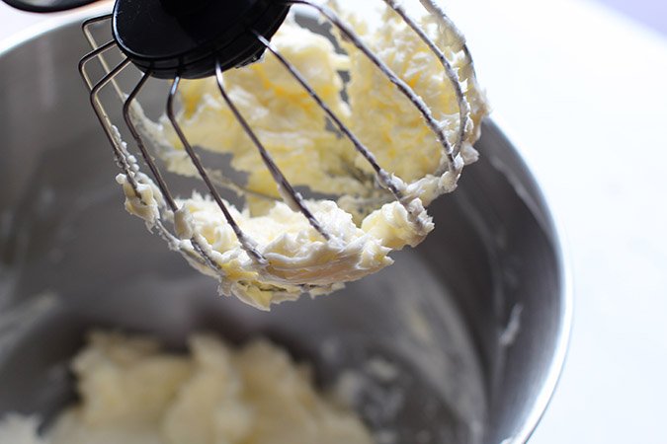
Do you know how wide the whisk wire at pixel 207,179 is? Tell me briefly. Roughly 2 mm.
